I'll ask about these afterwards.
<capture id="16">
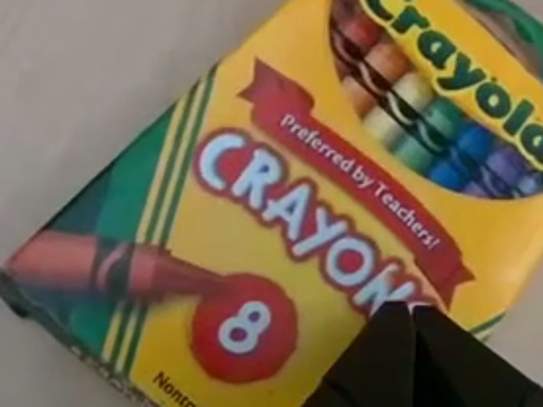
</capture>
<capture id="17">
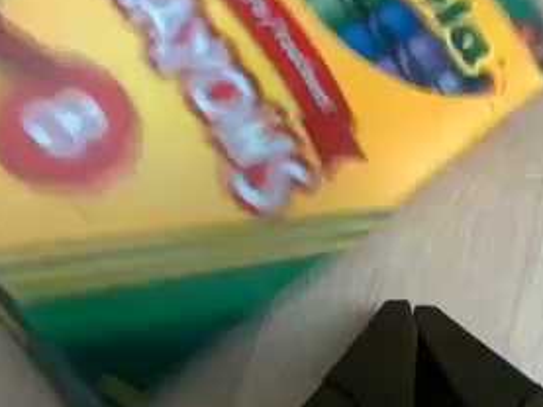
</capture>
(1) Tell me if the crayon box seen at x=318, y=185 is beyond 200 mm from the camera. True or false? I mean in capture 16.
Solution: false
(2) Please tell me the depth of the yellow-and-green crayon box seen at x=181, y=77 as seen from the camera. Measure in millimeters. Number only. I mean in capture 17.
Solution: 104
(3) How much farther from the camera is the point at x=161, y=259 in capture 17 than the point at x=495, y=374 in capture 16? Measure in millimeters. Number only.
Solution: 23
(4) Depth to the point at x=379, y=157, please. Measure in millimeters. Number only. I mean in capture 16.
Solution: 118
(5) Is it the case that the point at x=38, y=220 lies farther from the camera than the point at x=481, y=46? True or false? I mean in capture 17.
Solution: false
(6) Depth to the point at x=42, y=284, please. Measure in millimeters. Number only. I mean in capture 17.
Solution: 93
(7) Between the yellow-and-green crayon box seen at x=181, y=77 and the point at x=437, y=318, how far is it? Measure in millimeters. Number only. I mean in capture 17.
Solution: 56
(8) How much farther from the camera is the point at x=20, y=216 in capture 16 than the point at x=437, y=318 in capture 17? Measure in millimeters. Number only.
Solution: 29
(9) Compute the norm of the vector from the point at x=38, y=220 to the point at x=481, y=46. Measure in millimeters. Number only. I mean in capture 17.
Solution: 85
